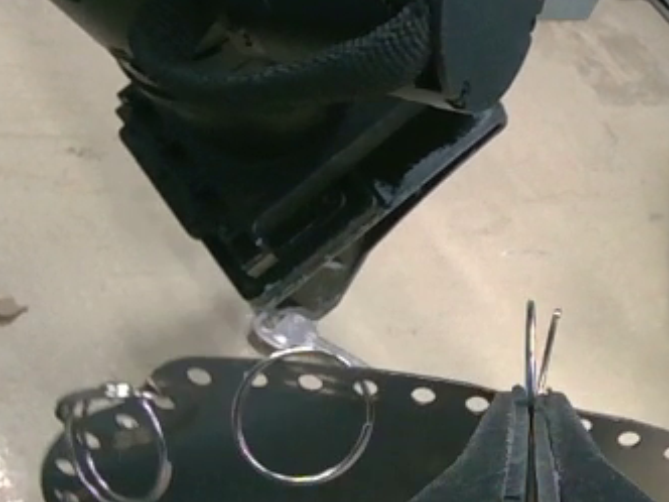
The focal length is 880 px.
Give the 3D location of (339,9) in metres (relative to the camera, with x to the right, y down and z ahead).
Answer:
(0.001, -0.044, 0.162)

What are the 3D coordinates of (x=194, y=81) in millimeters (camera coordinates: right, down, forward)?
(-28, -36, 197)

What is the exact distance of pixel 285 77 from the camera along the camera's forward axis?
180 millimetres

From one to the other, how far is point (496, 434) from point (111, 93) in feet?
1.231

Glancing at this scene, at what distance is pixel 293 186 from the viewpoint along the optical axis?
26.2cm

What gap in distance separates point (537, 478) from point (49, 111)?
38.2 centimetres

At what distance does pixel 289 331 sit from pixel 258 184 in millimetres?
133

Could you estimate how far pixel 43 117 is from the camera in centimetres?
43.6

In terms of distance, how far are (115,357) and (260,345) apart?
2.15 inches

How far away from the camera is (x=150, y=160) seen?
29.1cm

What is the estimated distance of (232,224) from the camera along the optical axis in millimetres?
269

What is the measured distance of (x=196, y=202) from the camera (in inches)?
10.91

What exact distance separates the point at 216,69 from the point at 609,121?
0.399m

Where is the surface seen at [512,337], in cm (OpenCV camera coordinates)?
(8.5, 4.2, 41.2)

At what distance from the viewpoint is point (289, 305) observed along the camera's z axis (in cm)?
33.6

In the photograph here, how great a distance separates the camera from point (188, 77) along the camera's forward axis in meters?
0.198

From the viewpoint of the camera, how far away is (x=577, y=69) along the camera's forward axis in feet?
1.858
